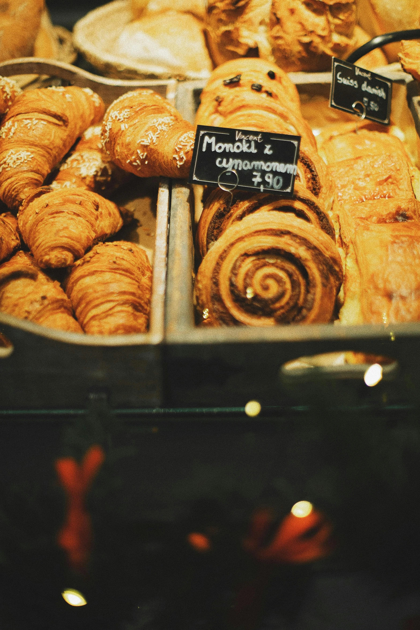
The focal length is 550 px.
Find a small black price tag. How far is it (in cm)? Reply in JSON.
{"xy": [245, 160], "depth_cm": 43.8}
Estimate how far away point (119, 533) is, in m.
0.376
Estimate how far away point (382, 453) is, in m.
0.369
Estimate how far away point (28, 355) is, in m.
0.359
